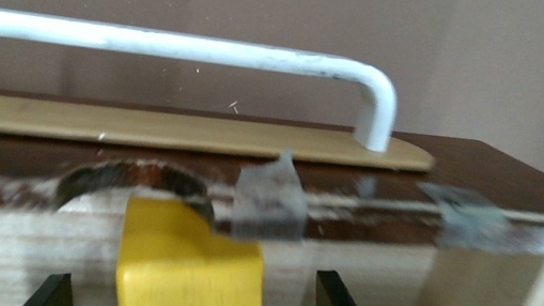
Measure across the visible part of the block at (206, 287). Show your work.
Actual size ~ 4.7 cm
Edges: (117, 287), (262, 287)
Apparent size = 262 - 117 = 145 px
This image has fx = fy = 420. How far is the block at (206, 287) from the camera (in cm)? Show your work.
Depth = focal length * actual size / apparent size = 420 * 4.7 / 145 = 13.6 cm
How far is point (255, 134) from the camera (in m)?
0.133
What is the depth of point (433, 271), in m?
0.201
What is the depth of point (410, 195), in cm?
11.6
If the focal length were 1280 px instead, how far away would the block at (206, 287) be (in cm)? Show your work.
Depth = focal length * actual size / apparent size = 1280 * 4.7 / 145 = 41.5 cm
